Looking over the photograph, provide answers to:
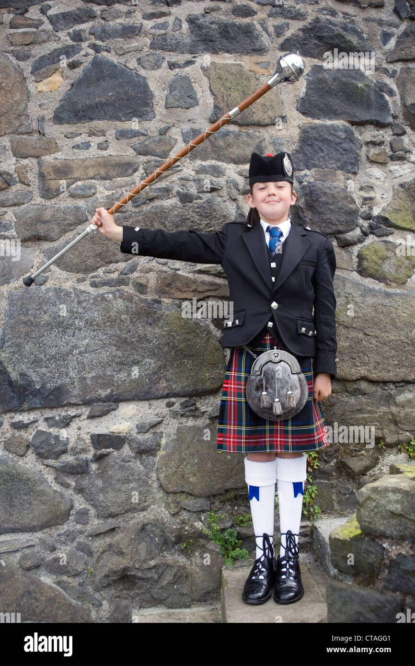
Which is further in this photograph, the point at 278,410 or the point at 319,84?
the point at 319,84

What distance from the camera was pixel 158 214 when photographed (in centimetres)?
294

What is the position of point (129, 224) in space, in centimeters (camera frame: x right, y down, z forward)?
(-41, -56, 294)

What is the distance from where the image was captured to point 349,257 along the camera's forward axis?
3043 mm

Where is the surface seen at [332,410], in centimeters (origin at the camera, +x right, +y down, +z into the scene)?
(66, 41, 296)

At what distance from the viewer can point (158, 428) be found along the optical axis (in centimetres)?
287

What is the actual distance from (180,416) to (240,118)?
1.62 m

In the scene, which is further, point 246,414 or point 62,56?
point 62,56

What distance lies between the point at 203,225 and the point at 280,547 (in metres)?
1.67

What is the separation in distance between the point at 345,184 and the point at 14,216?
1.78 metres

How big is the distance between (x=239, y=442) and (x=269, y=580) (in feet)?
2.02

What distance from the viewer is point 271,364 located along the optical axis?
2.36 m

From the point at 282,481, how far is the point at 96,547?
3.29 feet

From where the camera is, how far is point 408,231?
309cm

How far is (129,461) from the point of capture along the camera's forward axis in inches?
112

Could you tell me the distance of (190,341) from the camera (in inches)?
114

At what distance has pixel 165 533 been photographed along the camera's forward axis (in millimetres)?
2822

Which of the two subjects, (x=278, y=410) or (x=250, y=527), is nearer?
(x=278, y=410)

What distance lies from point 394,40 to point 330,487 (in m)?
2.49

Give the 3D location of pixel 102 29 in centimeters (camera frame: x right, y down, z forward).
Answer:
(-56, -163, 302)

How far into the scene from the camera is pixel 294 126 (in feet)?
10.1
